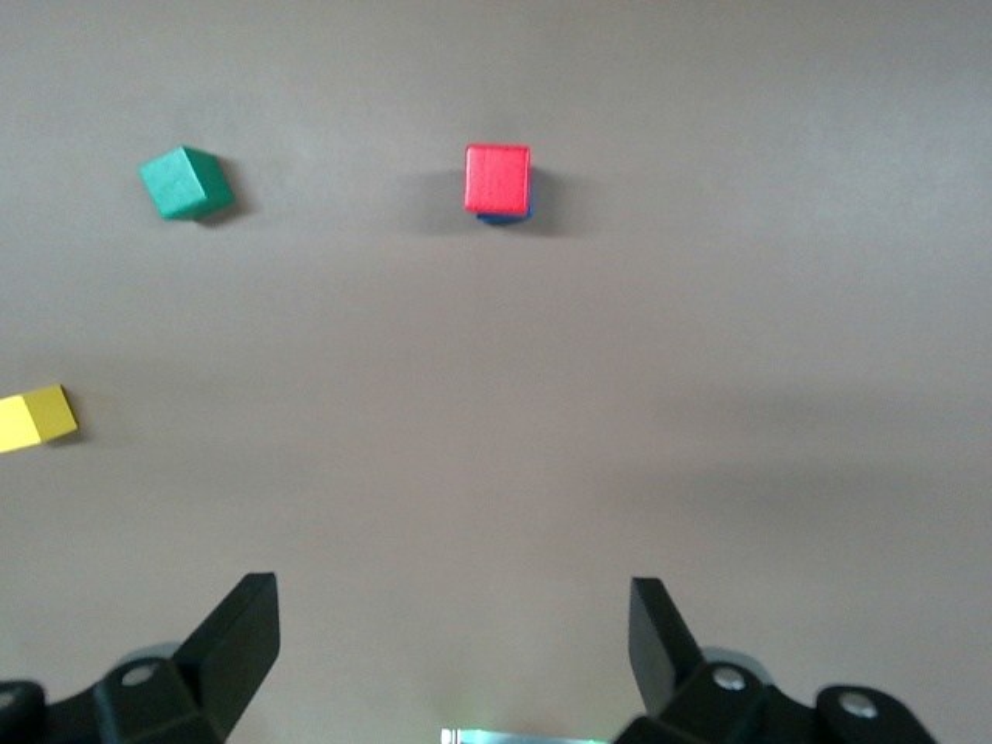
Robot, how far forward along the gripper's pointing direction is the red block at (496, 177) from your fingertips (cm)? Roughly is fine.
32
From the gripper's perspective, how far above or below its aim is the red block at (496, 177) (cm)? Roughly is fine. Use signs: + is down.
-17
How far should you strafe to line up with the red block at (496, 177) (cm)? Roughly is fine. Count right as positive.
1
